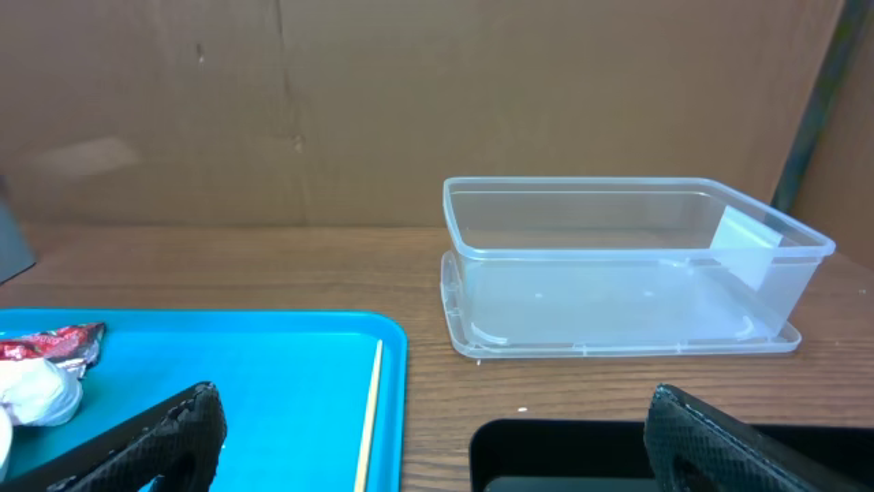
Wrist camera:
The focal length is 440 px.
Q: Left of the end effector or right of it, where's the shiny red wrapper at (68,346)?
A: left
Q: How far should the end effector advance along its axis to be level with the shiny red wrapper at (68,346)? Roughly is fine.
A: 22 cm
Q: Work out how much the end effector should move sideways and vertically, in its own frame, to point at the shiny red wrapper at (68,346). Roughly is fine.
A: left 30 cm, then down 15 cm
